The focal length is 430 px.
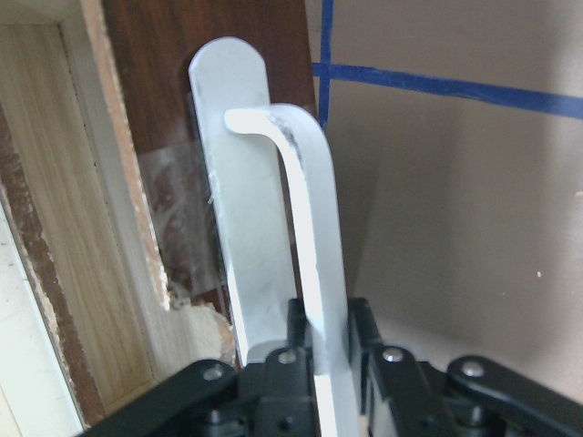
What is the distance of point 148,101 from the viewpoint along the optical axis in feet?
0.381

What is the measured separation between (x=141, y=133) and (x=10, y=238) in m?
0.141

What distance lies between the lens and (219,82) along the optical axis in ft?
0.413

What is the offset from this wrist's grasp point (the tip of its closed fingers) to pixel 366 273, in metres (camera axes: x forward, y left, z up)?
(0.178, -0.042, -0.006)

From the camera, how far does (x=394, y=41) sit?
0.258 m

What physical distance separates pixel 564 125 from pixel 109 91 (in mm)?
206

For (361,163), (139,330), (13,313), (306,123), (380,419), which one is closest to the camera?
(380,419)

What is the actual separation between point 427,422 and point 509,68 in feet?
0.657

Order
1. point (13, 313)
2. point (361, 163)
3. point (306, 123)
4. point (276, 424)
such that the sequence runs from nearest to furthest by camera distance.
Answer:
point (276, 424) → point (306, 123) → point (13, 313) → point (361, 163)

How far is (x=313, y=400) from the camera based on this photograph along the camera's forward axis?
0.293 ft

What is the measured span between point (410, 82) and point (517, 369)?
194 mm

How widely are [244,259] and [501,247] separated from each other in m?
0.179

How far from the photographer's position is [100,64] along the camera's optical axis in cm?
11.1

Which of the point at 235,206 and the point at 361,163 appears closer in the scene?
the point at 235,206

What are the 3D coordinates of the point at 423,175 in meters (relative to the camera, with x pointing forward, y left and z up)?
(0.274, -0.080, 0.027)

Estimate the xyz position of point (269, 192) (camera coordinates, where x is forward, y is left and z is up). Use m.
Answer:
(0.140, 0.010, 0.008)

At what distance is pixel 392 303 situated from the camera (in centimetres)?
32.9

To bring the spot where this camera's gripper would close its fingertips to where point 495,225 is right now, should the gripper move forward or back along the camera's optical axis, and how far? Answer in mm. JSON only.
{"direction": "forward", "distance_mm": 93}

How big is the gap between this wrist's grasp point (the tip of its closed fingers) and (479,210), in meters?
0.143

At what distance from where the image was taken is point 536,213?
23.3 centimetres

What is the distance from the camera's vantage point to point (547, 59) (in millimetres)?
206

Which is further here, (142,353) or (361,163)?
(361,163)

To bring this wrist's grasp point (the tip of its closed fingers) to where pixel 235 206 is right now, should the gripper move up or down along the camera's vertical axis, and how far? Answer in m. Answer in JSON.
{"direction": "up", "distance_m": 0.042}

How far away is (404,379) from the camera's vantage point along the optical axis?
9.8 cm

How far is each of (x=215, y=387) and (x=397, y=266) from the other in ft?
0.767

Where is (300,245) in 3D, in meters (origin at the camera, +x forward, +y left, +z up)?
(0.126, 0.000, -0.008)
